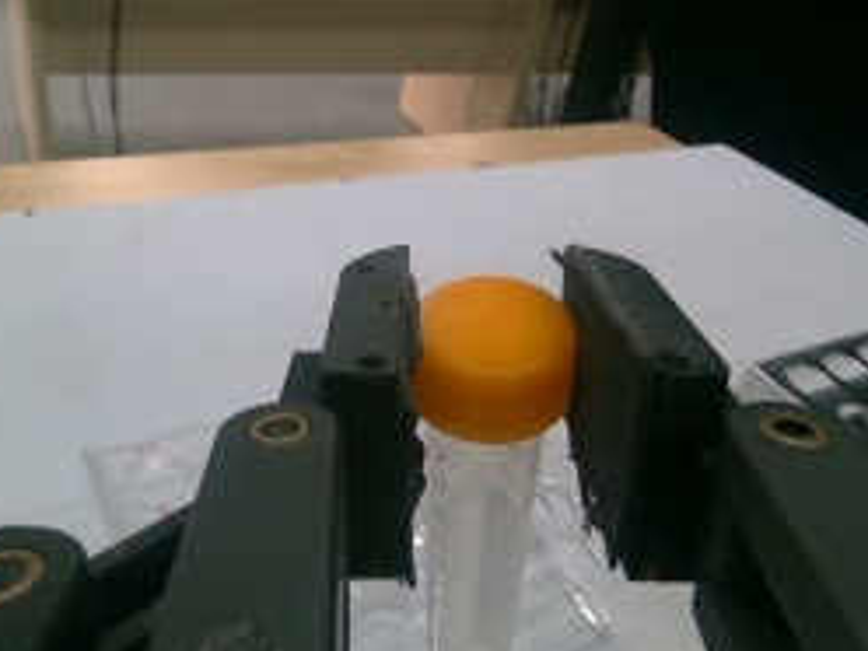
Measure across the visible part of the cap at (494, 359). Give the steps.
Real span ~ 1.7 cm
Edge pixels: (420, 352), (573, 367)
Span in the image = sqrt((573 - 420)**2 + (367 - 352)**2) = 154 px
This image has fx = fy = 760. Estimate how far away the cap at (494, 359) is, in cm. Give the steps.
Depth = focal length * real span / span in the image = 760 * 1.7 / 154 = 8.4 cm
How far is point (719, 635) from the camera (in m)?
0.074
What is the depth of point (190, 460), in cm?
29.6
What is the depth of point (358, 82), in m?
2.688
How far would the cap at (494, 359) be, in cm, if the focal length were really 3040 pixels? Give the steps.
Depth = focal length * real span / span in the image = 3040 * 1.7 / 154 = 33.6 cm
